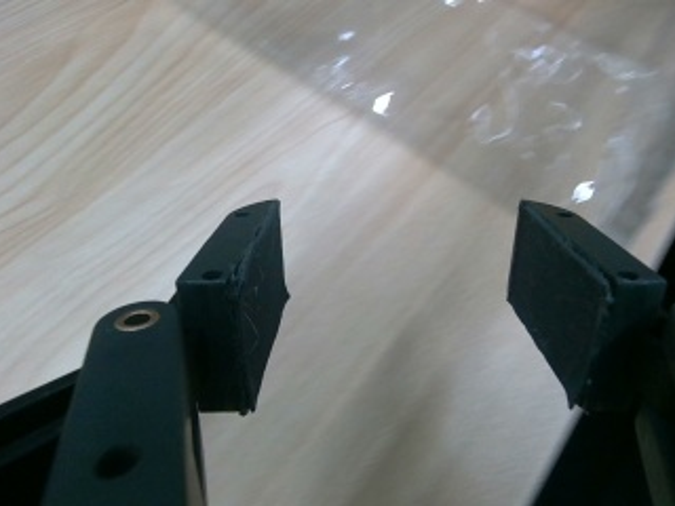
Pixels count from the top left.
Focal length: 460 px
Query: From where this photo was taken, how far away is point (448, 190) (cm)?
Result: 17.2cm
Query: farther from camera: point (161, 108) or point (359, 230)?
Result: point (161, 108)
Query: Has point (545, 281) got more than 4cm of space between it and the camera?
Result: yes
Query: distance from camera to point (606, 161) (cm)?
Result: 17.6cm
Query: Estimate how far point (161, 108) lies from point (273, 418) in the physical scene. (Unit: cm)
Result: 13.6cm
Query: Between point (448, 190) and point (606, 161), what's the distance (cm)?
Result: 6.7cm
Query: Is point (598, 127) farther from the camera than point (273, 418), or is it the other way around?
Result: point (598, 127)
